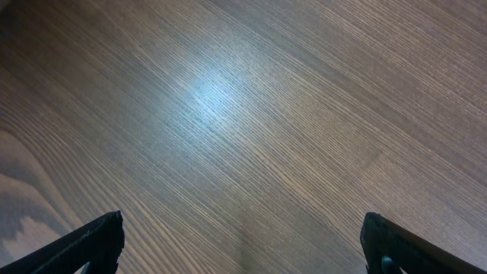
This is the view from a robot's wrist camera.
What is the projected distance from the fingertips to the soft pale glare @ (214, 94) along the approach direction?
21.1 cm

Test item: indicate whether the soft pale glare @ (214, 94) is located left or right of the gripper.
Left

